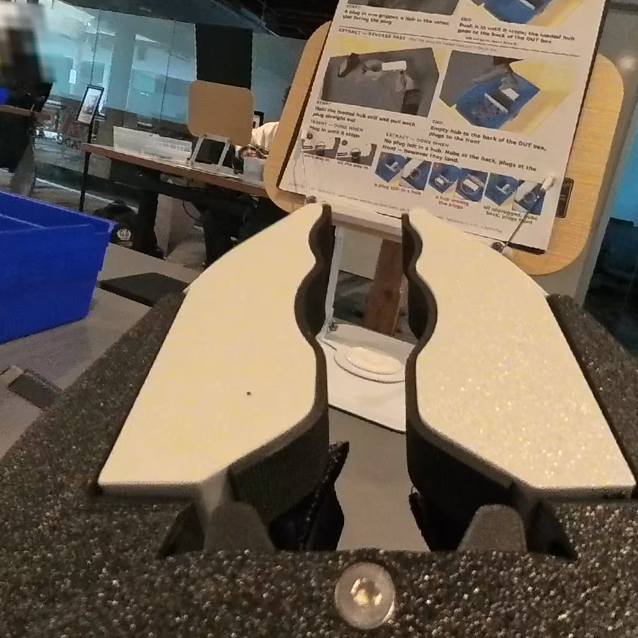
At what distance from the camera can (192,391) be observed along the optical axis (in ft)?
0.258

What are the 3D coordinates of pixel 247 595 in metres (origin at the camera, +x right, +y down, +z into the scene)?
(-0.006, 0.026, 0.053)

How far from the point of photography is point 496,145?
0.463 m

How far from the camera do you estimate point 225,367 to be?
3.23 inches

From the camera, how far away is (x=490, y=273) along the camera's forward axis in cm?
9.6

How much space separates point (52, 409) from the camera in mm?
79

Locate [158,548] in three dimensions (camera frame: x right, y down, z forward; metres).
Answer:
(-0.017, 0.025, 0.062)

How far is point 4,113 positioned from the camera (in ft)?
10.300

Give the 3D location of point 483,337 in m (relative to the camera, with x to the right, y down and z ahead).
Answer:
(0.028, 0.002, 0.083)

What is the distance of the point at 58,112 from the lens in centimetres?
501.3

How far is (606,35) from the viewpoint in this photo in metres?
3.088

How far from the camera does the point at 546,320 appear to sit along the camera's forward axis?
0.279 feet
